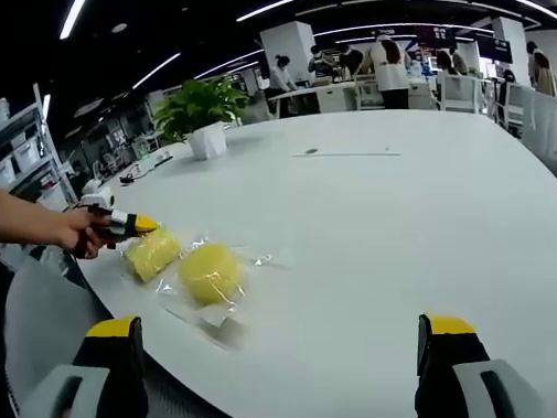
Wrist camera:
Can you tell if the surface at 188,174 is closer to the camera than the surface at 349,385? no
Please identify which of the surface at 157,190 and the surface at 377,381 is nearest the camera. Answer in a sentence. The surface at 377,381 is nearer the lens.
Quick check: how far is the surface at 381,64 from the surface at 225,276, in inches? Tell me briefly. 107.0 in
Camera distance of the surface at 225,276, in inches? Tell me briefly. Around 10.1 in.
